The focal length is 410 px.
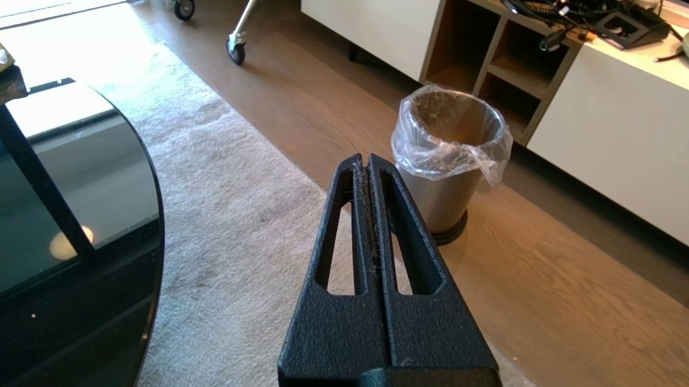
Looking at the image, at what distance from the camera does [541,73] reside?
3.435ft

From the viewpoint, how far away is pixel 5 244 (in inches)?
14.38

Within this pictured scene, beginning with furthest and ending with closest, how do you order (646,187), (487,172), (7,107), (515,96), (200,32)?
1. (200,32)
2. (515,96)
3. (646,187)
4. (487,172)
5. (7,107)

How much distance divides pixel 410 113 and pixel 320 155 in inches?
16.16

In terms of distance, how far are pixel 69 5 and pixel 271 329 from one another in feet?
5.478

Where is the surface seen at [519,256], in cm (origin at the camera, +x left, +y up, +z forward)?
(-42.3, -15.3, 100.9)

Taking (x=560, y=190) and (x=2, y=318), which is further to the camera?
(x=560, y=190)

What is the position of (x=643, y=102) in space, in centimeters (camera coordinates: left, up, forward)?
(-61.1, 18.6, 85.4)

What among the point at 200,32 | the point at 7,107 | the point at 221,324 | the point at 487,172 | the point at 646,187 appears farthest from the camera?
the point at 200,32

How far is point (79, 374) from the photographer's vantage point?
30.2 cm

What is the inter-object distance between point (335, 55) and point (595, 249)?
107.1 cm

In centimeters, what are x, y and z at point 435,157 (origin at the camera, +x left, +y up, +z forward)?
(-16.7, 6.7, 76.8)

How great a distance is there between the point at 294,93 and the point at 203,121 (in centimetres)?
31.7

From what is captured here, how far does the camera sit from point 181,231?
96.4 cm

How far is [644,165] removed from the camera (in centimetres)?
91.5

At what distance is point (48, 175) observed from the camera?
1.406 ft

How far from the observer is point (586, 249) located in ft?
3.414

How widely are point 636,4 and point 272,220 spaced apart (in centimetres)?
95.8

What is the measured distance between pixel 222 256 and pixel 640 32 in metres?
1.012

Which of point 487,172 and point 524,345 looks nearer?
point 487,172

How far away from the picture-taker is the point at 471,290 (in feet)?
3.060

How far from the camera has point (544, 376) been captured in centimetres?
81.8

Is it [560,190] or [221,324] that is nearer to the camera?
[221,324]
